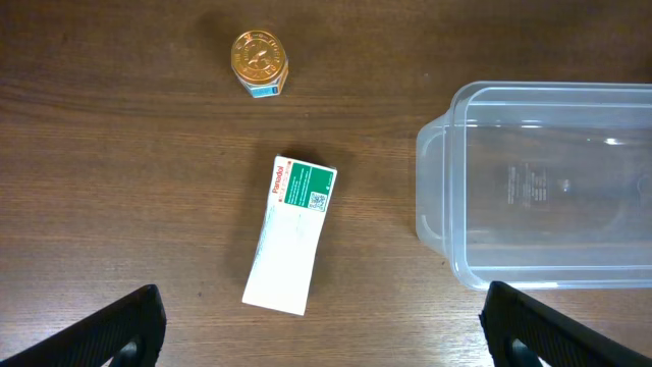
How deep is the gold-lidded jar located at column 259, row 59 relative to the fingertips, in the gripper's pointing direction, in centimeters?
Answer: Approx. 18.7 cm
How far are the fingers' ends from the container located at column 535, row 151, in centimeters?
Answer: Approx. 30.4 cm
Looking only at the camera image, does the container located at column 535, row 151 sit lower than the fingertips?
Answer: No
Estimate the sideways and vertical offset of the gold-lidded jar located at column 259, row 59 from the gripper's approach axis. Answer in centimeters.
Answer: 5.0 cm to the left and 4.8 cm up
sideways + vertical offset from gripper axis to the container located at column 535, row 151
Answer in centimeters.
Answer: 19.9 cm to the right and 3.8 cm down
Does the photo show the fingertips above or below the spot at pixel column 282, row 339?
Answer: Above
